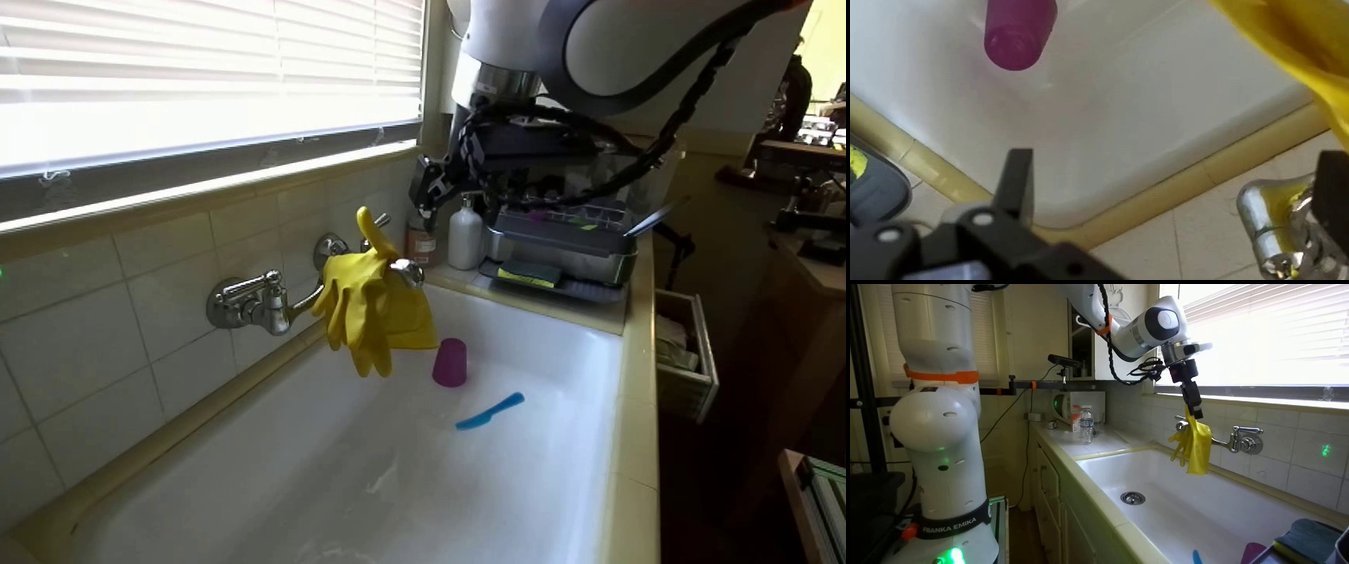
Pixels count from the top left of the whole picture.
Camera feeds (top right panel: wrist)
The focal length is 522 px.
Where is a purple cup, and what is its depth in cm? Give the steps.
Location: (1019, 22)
Endpoints: (985, 19), (1052, 27)
Apparent size = √((1052 - 985)² + (27 - 19)²) = 67 px
Physical size ≈ 7.1 cm
Depth = focal length · physical size / apparent size = 522 · 7.1 / 67 = 55.3 cm
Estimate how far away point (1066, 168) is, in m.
0.568
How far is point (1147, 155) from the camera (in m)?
0.524
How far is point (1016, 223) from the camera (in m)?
0.115
